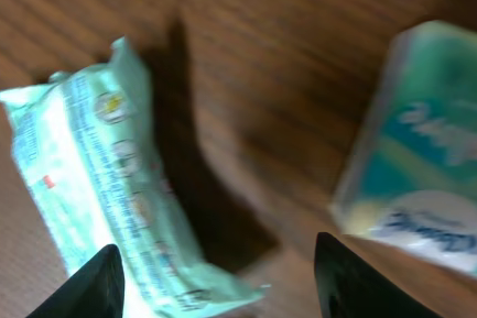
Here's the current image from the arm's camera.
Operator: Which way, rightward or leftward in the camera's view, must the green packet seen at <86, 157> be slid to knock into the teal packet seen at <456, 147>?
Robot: rightward
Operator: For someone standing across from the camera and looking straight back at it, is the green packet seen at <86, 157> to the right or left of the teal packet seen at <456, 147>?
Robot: right
